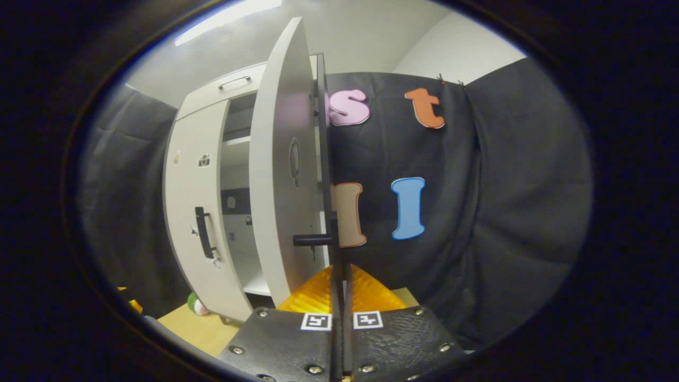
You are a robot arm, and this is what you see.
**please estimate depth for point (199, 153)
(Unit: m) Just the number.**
0.296

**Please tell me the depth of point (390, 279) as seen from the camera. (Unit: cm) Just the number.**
76.4

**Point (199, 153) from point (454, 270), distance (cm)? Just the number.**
128.6

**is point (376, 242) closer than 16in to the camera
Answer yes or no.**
No.

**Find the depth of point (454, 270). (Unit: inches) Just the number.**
29.8

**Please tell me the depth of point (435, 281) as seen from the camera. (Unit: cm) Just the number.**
76.9

